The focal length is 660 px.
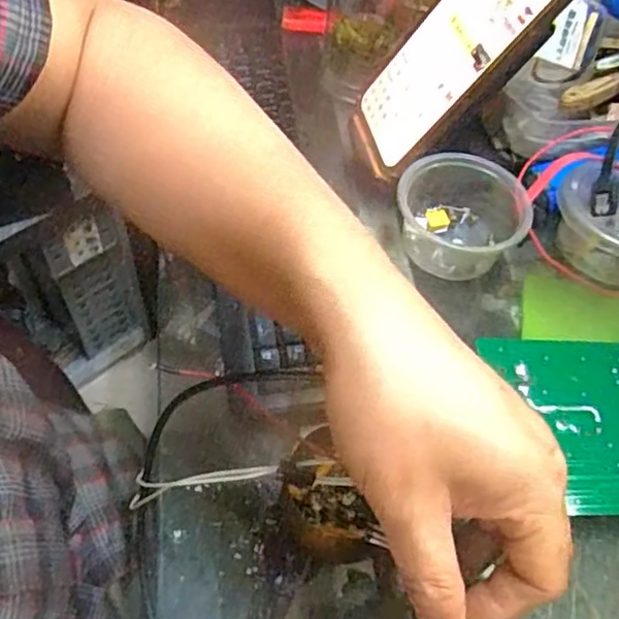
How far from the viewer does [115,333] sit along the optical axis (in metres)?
1.257

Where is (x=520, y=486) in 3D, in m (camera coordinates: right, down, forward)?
(0.074, 0.062, 0.234)

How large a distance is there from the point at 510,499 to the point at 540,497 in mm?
11

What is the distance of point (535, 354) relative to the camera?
34.6cm

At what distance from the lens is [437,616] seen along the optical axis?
25.1 centimetres

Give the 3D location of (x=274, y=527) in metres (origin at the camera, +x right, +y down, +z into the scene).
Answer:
(-0.022, 0.142, 0.432)

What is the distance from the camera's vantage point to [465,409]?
0.782ft

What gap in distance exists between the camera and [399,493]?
0.238m

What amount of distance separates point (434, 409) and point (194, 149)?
16.4cm

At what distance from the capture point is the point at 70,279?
1078 millimetres

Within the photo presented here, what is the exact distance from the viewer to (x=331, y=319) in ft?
0.816

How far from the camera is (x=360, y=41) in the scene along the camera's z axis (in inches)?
18.51

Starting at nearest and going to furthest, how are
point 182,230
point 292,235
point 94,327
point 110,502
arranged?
point 292,235
point 182,230
point 110,502
point 94,327

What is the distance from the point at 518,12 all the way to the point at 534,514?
26.7 centimetres

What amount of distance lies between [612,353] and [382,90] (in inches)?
8.81

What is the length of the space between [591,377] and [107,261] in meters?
0.896

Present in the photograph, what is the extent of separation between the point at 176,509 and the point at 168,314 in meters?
0.864

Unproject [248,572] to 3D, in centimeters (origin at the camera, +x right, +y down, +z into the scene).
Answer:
(-3.9, 16.6, 42.0)

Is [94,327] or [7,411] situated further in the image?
[94,327]

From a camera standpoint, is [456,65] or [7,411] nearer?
[7,411]

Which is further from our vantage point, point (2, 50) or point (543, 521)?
point (2, 50)

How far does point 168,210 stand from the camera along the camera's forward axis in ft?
1.095

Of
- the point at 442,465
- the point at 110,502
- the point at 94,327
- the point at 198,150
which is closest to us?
the point at 442,465
